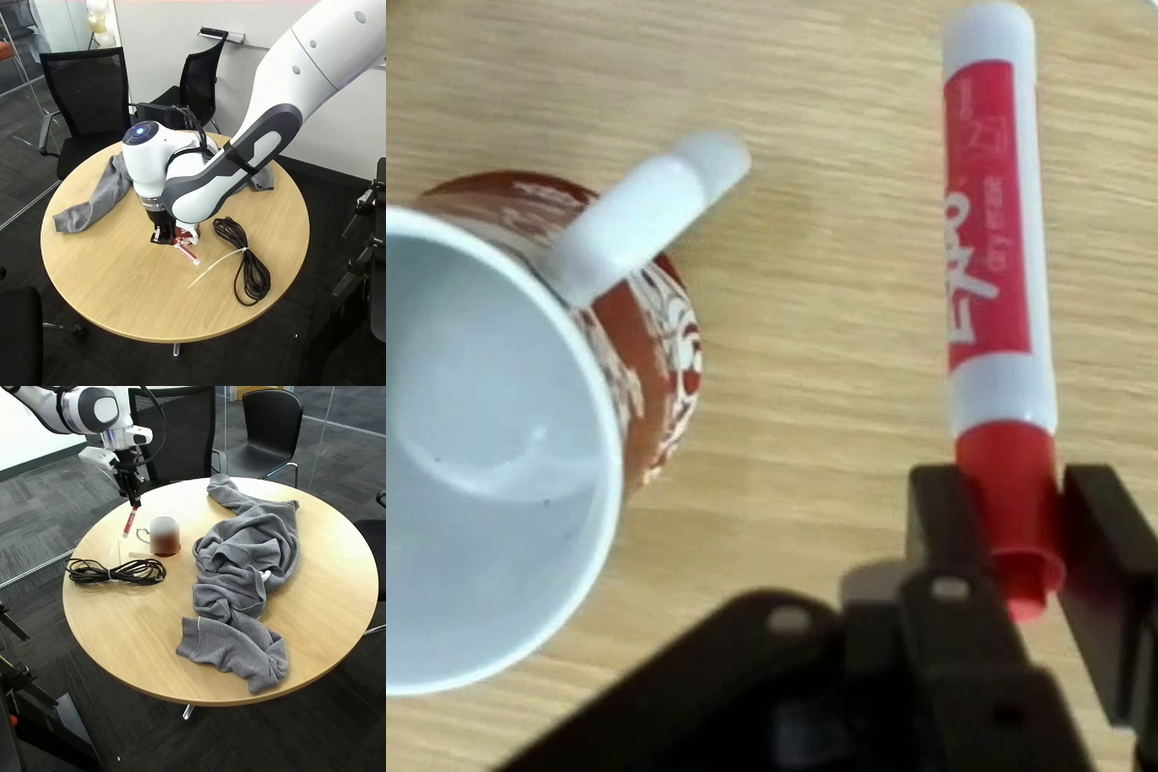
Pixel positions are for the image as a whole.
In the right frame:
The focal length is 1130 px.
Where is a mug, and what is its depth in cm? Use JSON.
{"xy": [395, 446], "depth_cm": 28.7}
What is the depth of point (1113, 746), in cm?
30.4
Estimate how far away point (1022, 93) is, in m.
0.19
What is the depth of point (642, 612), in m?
0.30
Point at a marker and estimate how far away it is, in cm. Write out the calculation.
Pixel: (997, 230)
Endpoints: (949, 314), (1046, 308)
Size in pixels = √((1046 - 949)² + (314 - 308)²) = 97 px
Real size ≈ 1.5 cm
Depth = focal length × real size / size in pixels = 1130 × 1.5 / 97 = 17.5 cm
